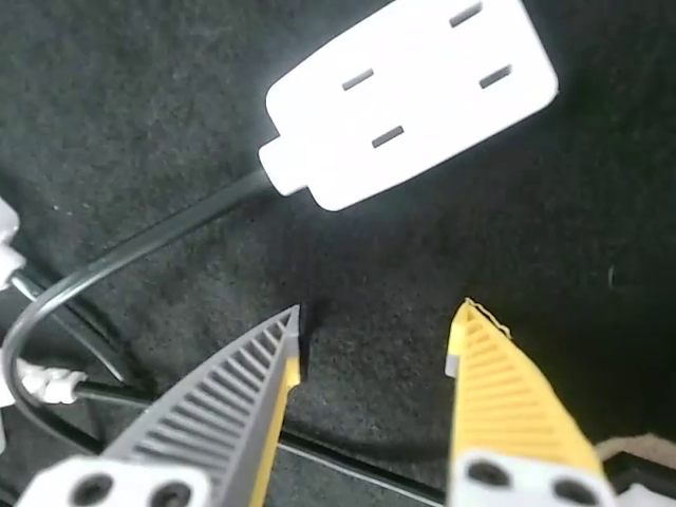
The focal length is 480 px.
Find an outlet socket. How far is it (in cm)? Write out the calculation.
Position in the image: (407, 100)
Endpoints: (262, 163), (530, 22)
Apparent size = sqrt((530 - 262)^2 + (163 - 22)^2) = 303 px
True size ≈ 5.7 cm
Depth = focal length * true size / apparent size = 480 * 5.7 / 303 = 9.0 cm
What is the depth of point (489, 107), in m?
0.091
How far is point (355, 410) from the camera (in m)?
0.134
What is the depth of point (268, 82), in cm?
11.5
